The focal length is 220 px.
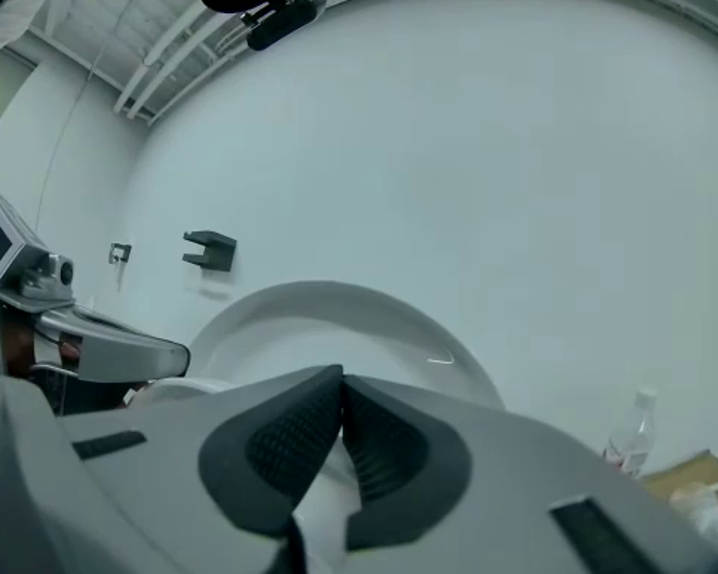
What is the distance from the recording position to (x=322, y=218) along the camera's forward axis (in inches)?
19.83

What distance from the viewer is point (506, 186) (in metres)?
0.368

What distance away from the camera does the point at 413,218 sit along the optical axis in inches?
16.83

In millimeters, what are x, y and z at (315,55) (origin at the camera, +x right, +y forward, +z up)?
(-175, 663, 1002)

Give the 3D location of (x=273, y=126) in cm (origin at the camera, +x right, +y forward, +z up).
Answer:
(-30.2, 64.5, 57.0)

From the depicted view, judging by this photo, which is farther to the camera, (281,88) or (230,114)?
(230,114)

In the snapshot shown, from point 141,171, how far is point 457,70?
2.366m

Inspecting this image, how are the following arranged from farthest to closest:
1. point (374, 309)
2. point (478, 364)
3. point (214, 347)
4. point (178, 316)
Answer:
point (178, 316), point (214, 347), point (374, 309), point (478, 364)

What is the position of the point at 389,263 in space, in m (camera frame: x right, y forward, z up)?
(0.060, 0.433, 0.046)

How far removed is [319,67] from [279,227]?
2.361 feet

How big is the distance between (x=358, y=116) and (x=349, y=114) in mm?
33

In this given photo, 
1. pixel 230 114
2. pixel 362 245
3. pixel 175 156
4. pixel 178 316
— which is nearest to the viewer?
pixel 362 245

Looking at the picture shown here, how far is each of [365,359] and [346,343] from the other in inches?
0.92

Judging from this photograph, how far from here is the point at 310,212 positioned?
1.704 feet

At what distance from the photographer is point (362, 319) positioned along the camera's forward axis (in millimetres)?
205

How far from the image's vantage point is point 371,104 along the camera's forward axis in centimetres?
51.1

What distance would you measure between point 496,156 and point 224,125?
1.138 m

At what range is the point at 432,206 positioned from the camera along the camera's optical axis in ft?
1.368

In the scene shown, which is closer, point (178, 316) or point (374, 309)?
point (374, 309)

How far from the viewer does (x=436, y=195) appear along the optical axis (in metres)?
0.416

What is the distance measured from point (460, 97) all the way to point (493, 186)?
27.9 cm

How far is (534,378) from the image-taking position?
315 mm

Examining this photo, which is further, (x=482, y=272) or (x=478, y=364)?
(x=482, y=272)
